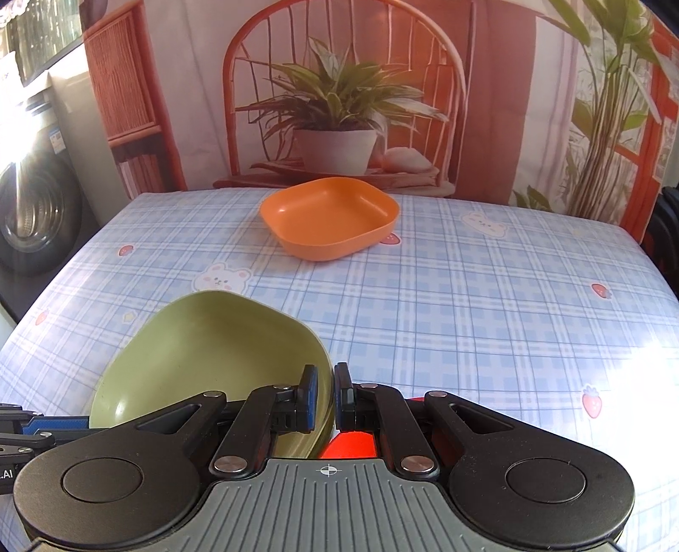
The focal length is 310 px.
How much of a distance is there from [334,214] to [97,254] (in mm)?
367

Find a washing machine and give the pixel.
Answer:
(30, 212)

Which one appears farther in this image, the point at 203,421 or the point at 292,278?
the point at 292,278

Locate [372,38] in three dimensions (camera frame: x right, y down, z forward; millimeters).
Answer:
(74, -396, 365)

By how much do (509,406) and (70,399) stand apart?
0.393 meters

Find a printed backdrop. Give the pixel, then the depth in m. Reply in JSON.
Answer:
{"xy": [340, 94], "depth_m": 0.445}

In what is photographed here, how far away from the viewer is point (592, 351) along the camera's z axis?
221 millimetres

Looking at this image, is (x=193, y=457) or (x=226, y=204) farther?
(x=226, y=204)

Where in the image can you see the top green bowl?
[212,361]

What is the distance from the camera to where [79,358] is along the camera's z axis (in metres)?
0.263

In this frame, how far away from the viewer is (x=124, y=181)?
623 mm

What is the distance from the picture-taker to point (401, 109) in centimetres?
44.8

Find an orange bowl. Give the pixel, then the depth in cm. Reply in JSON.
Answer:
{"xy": [329, 217], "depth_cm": 39.3}

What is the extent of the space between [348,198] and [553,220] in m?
0.322

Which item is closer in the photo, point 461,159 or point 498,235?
point 498,235

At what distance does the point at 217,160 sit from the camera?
572mm

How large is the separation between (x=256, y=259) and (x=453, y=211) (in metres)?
0.271

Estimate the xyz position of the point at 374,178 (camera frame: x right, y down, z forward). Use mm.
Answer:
(91, -214, 545)

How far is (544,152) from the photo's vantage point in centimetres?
43.1

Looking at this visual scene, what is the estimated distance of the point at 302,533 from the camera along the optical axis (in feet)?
0.130

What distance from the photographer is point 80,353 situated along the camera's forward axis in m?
0.267

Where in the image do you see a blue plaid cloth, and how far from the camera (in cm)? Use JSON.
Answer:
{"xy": [467, 319], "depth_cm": 26.8}
